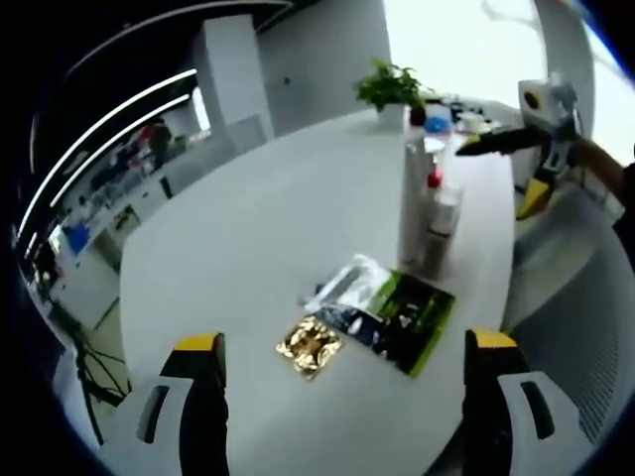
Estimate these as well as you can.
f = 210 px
The camera is separated from pixel (220, 321) by 10.3 in.
The camera is separated from pixel (478, 93) by 50.9 in.
The camera is separated from pixel (321, 198) by 18.2 in.
The camera is separated from pixel (266, 364) by 8.3 in.
The camera is separated from pixel (190, 367) by 2.4 in.
